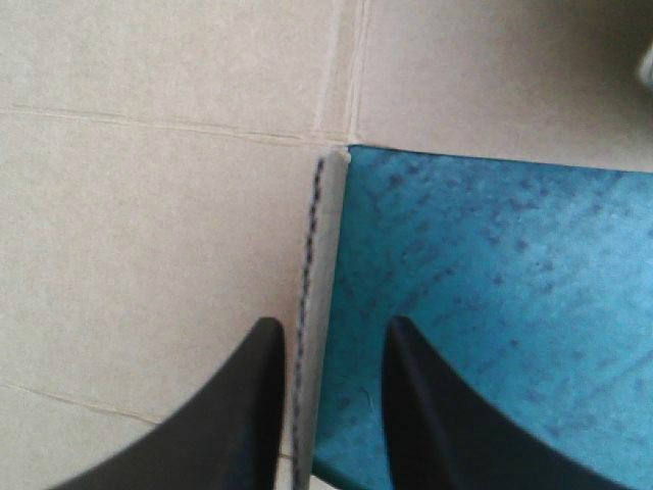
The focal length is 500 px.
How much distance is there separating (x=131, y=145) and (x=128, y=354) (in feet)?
0.232

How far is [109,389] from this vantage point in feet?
0.571

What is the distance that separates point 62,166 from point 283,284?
8.9 centimetres

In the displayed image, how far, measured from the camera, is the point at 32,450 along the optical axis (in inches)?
7.16

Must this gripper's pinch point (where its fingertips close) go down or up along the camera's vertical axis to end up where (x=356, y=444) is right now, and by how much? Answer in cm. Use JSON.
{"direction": "down", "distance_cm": 3.7}

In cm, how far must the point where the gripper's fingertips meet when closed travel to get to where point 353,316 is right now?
3.4

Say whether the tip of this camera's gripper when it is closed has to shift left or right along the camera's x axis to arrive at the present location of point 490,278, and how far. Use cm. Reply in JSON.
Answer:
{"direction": "right", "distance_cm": 4.6}

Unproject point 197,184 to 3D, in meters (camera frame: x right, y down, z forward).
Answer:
(-0.042, -0.012, 0.165)

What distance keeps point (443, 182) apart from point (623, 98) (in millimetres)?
51

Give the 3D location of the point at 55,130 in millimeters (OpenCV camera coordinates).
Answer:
(-94, -32, 177)

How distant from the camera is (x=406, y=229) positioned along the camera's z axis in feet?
0.495

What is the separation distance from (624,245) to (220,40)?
0.438 ft

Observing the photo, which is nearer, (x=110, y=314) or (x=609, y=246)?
(x=609, y=246)

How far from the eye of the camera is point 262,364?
0.308 feet

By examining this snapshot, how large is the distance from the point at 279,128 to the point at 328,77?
2.2 centimetres

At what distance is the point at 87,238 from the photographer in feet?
0.575

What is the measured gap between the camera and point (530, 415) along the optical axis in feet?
0.473

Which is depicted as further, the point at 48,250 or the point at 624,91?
the point at 48,250

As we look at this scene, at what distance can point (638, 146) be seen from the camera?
0.443ft

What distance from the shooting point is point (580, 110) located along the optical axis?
0.138 meters

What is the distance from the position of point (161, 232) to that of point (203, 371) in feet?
0.157

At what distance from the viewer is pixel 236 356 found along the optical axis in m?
0.097

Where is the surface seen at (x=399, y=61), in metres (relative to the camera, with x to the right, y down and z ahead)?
(0.022, -0.047, 0.150)

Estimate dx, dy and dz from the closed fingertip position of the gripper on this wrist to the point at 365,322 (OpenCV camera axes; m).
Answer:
(0.011, -0.001, 0.032)

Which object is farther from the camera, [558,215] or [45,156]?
[45,156]
